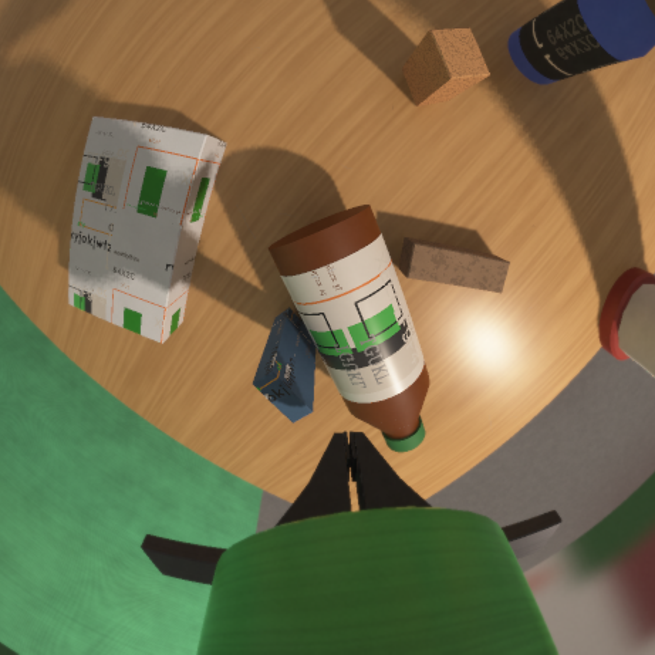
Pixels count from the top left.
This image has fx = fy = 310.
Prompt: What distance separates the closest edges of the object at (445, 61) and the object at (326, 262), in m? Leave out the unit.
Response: 0.070

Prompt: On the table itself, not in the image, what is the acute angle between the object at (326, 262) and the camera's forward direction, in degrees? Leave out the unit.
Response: 22

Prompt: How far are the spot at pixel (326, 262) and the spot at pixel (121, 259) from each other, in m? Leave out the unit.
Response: 0.120

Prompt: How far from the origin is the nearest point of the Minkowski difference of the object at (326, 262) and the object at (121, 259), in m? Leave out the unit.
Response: 0.048

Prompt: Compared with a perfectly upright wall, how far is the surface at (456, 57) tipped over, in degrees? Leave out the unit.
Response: 90

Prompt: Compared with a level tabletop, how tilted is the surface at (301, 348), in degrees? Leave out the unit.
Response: 90

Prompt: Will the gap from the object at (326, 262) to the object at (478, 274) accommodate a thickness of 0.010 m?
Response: No.

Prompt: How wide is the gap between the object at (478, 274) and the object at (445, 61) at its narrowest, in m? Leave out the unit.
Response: 0.082

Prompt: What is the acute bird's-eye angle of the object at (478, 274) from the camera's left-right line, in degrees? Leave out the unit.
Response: 7

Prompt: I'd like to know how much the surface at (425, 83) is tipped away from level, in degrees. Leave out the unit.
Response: 90

